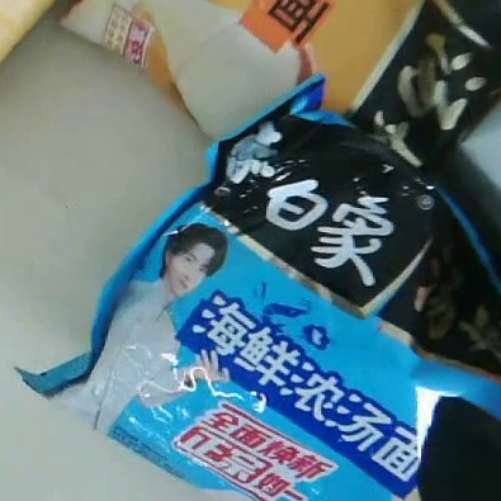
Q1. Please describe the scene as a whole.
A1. A shiny blue and black packet printed with Chinese characters and a person in a white shirt rests on a pale surface. Behind it is more packaging in yellow, orange and black, which is only partly in view. The image is somewhat blurry, and a dark shape is visible at the lower right edge.

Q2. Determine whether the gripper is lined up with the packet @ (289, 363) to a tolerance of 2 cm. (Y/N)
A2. N.

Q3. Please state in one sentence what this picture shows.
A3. The picture shows a blue and black packet with Chinese lettering and a person in a white shirt printed on it, lying on a pale surface beside other packaging.

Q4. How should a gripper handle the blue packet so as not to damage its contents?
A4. It should grip the packet gently, preferably by its sealed edge, without squeezing the middle.

